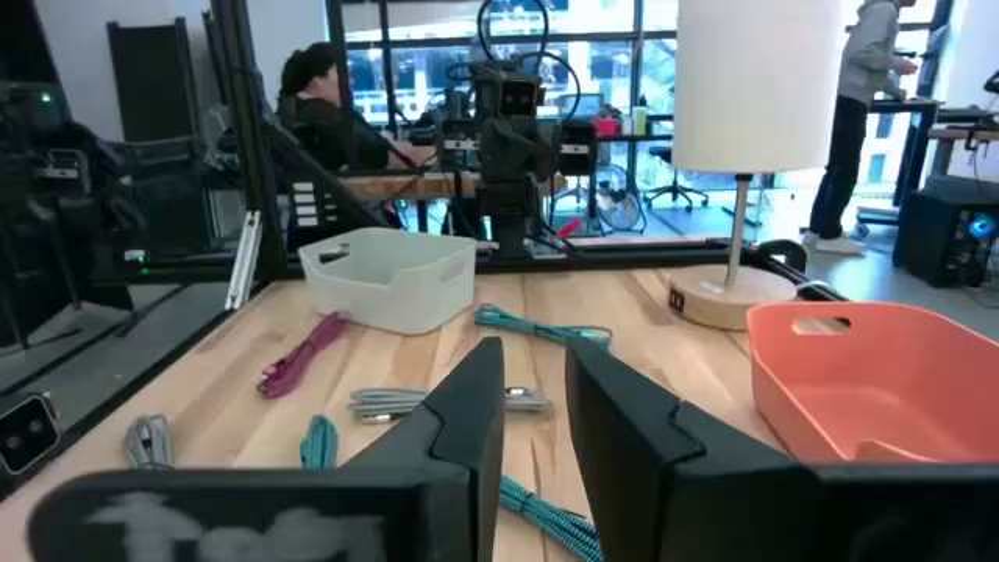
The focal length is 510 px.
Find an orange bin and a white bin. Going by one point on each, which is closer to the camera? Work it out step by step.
Orange bin: at (876, 375), depth ≈ 41.4 cm
White bin: at (400, 283), depth ≈ 54.9 cm
Compare the depths: 41.4 < 54.9
Closer: orange bin
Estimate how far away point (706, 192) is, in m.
4.87
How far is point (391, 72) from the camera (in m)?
4.33
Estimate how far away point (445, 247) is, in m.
0.66
